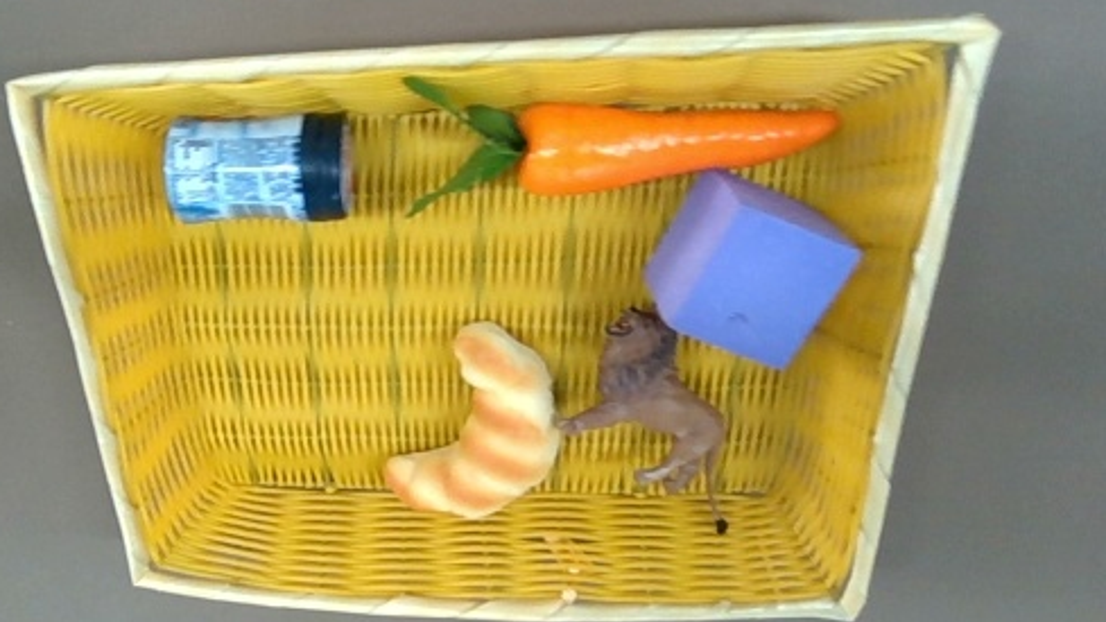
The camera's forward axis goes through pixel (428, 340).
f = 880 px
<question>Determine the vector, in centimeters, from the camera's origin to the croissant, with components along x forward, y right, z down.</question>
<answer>(44.7, 3.9, 5.6)</answer>
